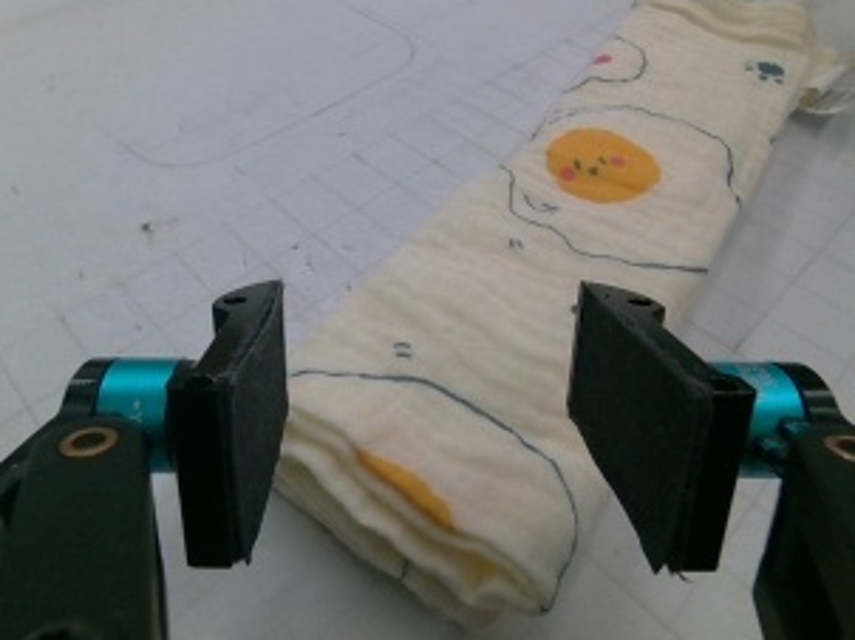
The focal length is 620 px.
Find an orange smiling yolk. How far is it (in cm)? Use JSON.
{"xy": [607, 171], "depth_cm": 18.9}
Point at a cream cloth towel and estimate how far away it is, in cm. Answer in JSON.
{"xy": [434, 463], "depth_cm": 12.7}
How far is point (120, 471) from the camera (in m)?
0.063
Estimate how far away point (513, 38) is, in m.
0.301
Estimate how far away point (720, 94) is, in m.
0.221
